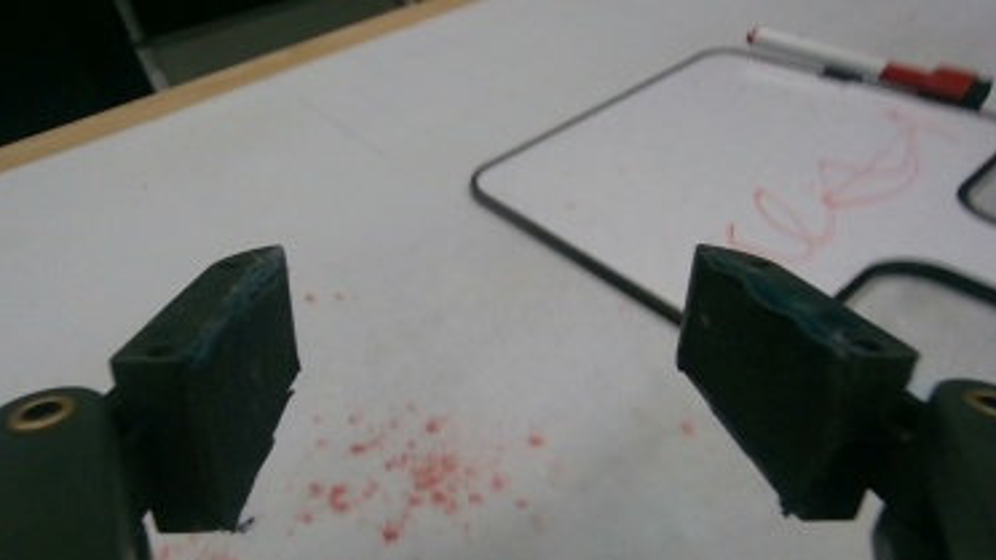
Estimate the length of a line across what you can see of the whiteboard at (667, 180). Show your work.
True span ≈ 21.6 cm
Edge pixels: (475, 188), (985, 168)
Span in the image = √((985 − 475)² + (188 − 168)²) = 510 px
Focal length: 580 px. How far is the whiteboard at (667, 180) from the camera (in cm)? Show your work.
Depth = focal length × true span ÷ span in the image = 580 × 21.6 ÷ 510 = 24.6 cm
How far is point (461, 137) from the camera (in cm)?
31.4
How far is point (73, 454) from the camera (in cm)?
6.4
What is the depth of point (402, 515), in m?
0.16
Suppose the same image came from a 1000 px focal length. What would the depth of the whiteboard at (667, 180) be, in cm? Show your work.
Depth = focal length × true span ÷ span in the image = 1000 × 21.6 ÷ 510 = 42.4 cm
